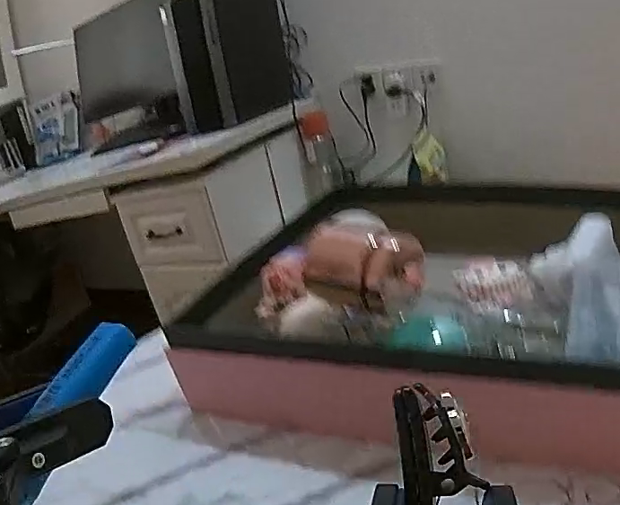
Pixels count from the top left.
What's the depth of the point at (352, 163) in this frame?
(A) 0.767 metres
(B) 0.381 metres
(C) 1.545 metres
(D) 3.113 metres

C

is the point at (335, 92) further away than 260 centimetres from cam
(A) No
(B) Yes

A

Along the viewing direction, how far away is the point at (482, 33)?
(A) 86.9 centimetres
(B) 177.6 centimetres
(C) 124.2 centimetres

C

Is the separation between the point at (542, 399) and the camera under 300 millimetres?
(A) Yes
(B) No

A

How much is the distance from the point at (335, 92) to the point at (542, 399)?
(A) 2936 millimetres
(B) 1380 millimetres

B

